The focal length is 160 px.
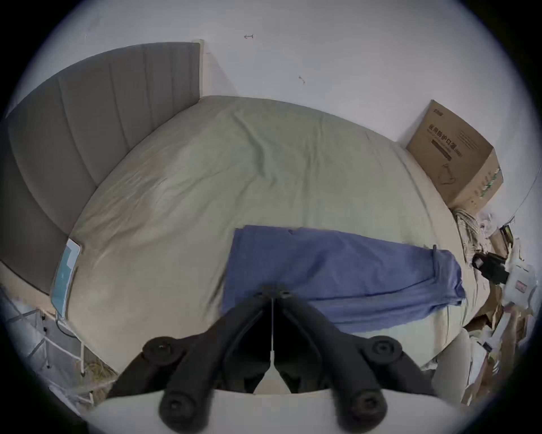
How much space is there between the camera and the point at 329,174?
392 mm

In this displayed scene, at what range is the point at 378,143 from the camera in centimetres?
68.3

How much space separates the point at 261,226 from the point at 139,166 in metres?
0.363

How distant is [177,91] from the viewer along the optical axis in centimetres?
48.5

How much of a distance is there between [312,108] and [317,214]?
817 millimetres

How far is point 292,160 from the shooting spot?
397mm

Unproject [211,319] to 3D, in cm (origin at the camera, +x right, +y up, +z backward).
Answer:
(-7.6, -13.1, -17.0)

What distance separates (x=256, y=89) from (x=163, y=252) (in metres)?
0.961

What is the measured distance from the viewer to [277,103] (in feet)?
2.444

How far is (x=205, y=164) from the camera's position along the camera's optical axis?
33.8 cm

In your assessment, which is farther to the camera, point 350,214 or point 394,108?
point 394,108

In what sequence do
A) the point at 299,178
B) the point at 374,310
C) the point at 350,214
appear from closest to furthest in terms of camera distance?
the point at 374,310, the point at 350,214, the point at 299,178

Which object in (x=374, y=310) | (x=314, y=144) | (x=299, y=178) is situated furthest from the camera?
(x=314, y=144)

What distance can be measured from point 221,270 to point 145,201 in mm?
215

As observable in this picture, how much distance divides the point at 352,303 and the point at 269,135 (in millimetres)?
486

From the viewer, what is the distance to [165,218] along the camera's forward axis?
244mm

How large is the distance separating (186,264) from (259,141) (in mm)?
376

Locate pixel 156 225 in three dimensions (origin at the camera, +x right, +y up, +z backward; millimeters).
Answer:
(-197, -14, -232)

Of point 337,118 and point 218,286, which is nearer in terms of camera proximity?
point 218,286

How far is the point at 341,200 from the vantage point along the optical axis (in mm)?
340

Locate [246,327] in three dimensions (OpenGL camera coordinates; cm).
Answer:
(-1.2, -5.1, -6.3)

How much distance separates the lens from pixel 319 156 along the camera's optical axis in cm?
43.3
